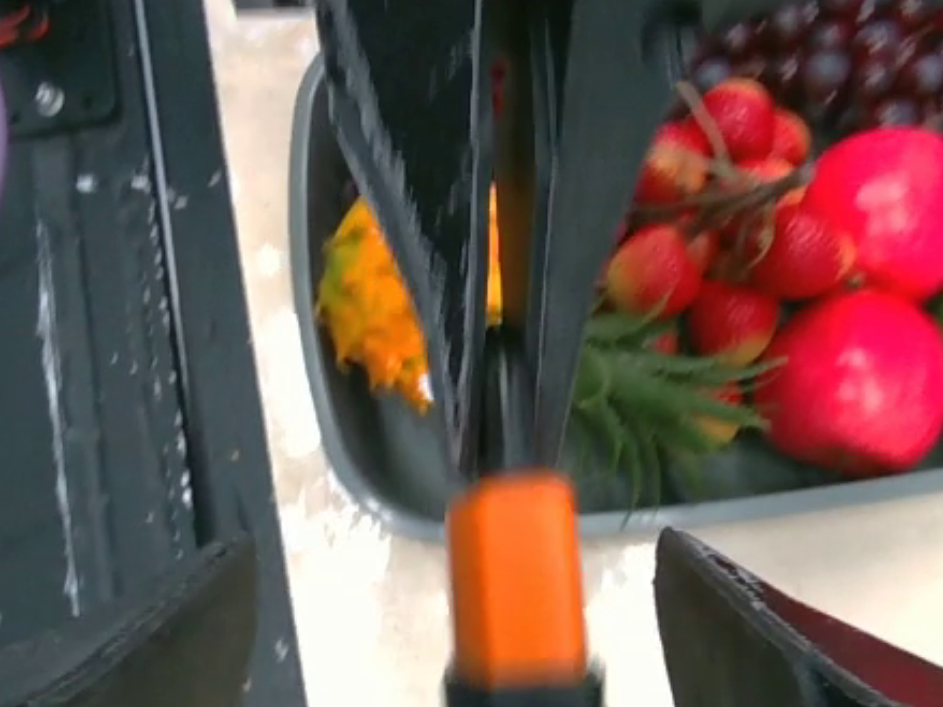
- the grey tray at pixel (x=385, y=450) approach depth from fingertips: 174 mm
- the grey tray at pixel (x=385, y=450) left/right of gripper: left
